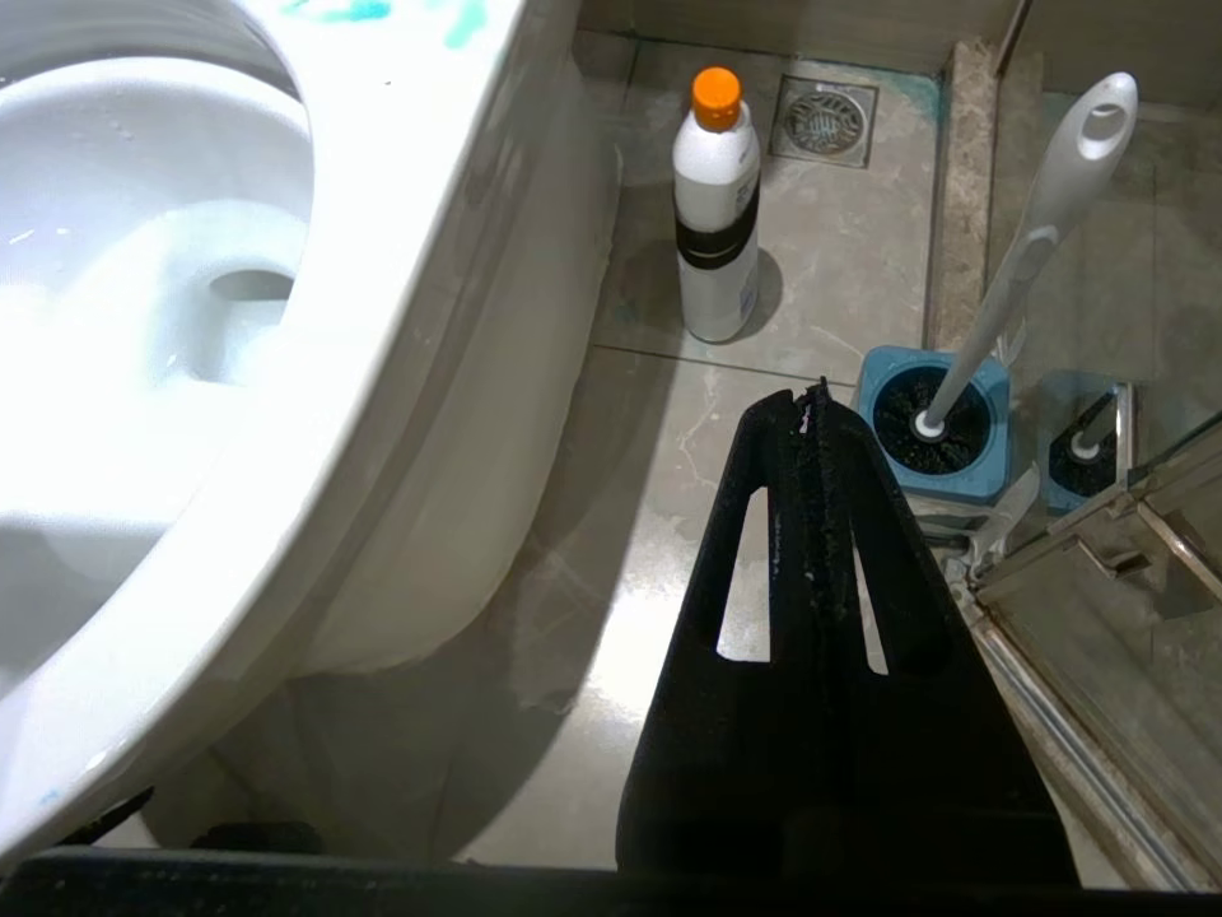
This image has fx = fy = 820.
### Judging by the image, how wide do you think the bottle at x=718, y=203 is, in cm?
Around 6.3 centimeters.

